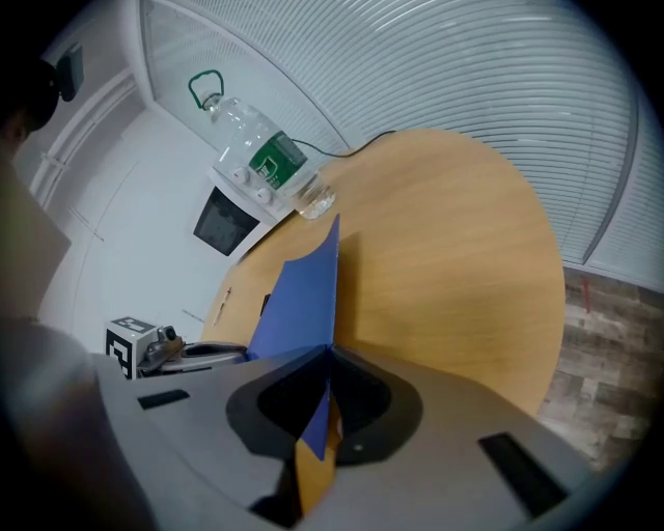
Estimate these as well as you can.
1. What depth does the camera see the spot at pixel (204, 276) at?
A) 136.0 cm B) 281.6 cm C) 583.1 cm
A
2. In the actual world, the spot at pixel (204, 276) is how far from the spot at pixel (438, 197)?
A) 400.6 cm B) 189.1 cm C) 89.2 cm D) 42.1 cm
B
3. Does the spot at pixel (432, 290) sit beyond the 17 cm mark from the camera?
A) Yes B) No
B
4. Less than 12 cm between the lens and the spot at pixel (371, 248)?
A) No B) Yes
A
5. If you measured from the camera, would the spot at pixel (419, 161) or the spot at pixel (438, 197) be closer?
A) the spot at pixel (438, 197) B) the spot at pixel (419, 161)
A
6. Camera-to-spot at pixel (314, 184) range?
A) 43.1 cm B) 10.7 cm C) 27.1 cm D) 17.0 cm
C
7. Please tell me the depth of the spot at pixel (346, 292) as seen from the camera.
A) 22.1 cm B) 15.5 cm
B
